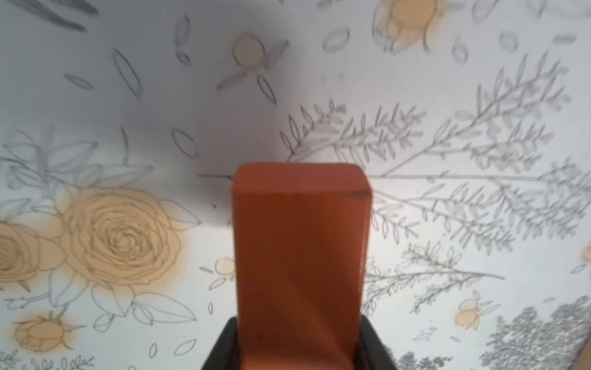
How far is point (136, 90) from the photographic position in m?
0.09

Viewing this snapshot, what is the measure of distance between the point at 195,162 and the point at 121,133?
0.076ft

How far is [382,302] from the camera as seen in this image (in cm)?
14.7

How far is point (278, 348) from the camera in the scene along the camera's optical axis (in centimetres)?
8.6

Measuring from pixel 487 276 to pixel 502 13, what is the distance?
4.07 inches

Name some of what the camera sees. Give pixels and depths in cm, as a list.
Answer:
- orange block [301,259]: 7.6 cm

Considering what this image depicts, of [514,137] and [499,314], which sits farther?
[499,314]

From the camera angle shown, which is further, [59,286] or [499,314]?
[499,314]

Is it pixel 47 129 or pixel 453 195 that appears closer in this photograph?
pixel 47 129

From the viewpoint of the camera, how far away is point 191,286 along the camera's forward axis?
13.0 cm

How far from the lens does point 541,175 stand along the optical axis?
4.84 inches

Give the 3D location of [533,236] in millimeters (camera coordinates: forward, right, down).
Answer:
(138, 99, 19)

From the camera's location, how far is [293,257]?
0.07 meters

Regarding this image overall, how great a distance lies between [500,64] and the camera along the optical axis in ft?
0.33

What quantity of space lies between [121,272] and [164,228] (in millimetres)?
25

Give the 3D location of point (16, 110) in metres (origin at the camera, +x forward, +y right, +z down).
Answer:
(0.090, -0.080, -0.020)

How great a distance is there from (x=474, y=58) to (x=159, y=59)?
9.5cm

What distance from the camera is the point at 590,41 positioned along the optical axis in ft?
0.32
